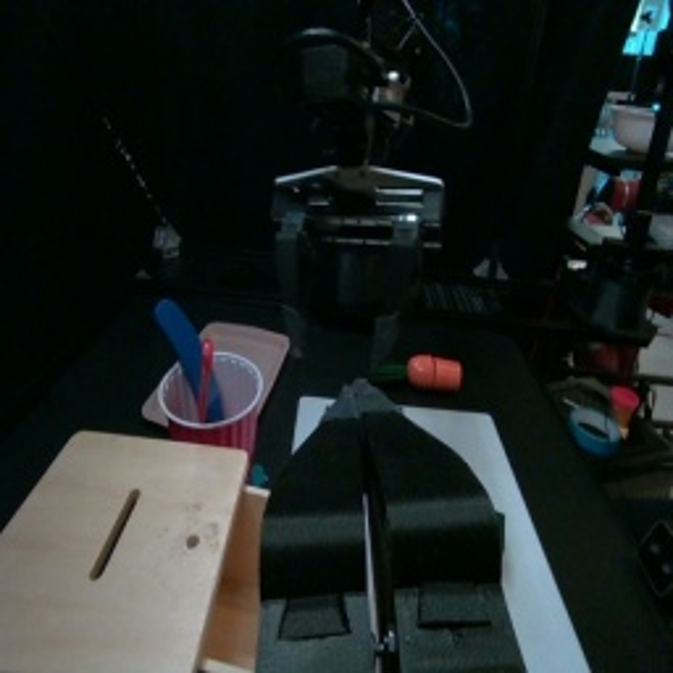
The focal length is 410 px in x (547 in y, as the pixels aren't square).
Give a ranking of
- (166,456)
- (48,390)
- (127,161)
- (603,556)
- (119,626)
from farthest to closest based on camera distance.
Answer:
(127,161), (48,390), (603,556), (166,456), (119,626)

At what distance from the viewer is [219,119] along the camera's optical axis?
0.743 metres

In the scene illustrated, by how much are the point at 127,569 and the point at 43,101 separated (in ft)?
1.528

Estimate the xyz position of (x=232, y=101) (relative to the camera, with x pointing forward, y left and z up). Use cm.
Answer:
(73.0, 19.2, 32.1)

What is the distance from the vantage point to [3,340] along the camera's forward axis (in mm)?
441

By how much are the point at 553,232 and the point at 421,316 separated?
0.332m

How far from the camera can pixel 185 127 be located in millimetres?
746

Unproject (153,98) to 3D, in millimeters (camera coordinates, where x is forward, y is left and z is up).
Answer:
(717, 330, 320)

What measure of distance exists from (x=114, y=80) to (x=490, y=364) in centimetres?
64.3

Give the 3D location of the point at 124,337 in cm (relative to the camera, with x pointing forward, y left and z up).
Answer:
(57.3, 30.4, 0.0)

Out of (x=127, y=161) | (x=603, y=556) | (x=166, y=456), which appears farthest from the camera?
(x=127, y=161)

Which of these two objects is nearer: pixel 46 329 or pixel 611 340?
pixel 46 329

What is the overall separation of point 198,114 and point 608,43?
2.325 ft

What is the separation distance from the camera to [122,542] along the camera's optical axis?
0.230 metres

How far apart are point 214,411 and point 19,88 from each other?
36.7 cm

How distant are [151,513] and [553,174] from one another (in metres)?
0.772

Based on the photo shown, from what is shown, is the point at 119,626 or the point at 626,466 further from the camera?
the point at 626,466

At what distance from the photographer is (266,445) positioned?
0.435 metres

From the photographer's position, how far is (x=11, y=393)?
17.59 inches

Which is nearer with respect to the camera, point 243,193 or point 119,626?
point 119,626

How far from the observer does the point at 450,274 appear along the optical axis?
2.549 feet

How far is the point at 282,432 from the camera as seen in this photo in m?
0.450

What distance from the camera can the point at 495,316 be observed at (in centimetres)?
66.7
